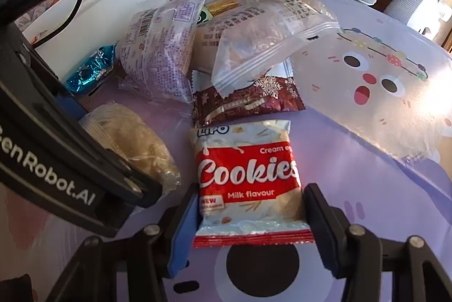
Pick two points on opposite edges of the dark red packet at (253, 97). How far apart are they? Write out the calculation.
Physical size ≈ 7.9 cm
Endpoints: (194, 99), (299, 97)
Size in the image = √((299 − 194)² + (99 − 97)²) = 105 px
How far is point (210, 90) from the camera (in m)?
0.155
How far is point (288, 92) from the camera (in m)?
0.159
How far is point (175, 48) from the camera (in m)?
0.144
